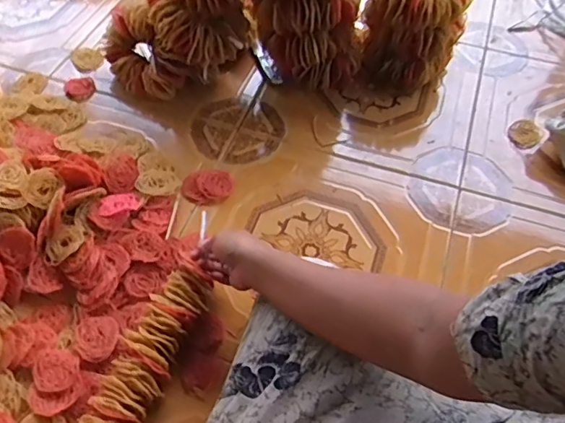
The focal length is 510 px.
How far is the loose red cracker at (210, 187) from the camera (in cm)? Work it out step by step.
Edges: (180, 190), (233, 185)
Actual size ≈ 8.8 cm
Size in the image = sqrt((233 - 180)^2 + (190 - 185)^2) = 53 px
Distance from the camera = focal length * actual size / size in the image = 510 * 8.8 / 53 = 84.7 cm
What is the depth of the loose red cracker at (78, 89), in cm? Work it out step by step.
Edges: (64, 89), (96, 89)
Actual size ≈ 6.2 cm
Size in the image = 96 - 64 = 32 px
Distance from the camera = focal length * actual size / size in the image = 510 * 6.2 / 32 = 98.8 cm
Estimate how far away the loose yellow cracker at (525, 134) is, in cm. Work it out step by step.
Edges: (513, 122), (536, 145)
Actual size ≈ 5.9 cm
Size in the image = sqrt((536 - 513)^2 + (145 - 122)^2) = 33 px
Distance from the camera = focal length * actual size / size in the image = 510 * 5.9 / 33 = 91.2 cm
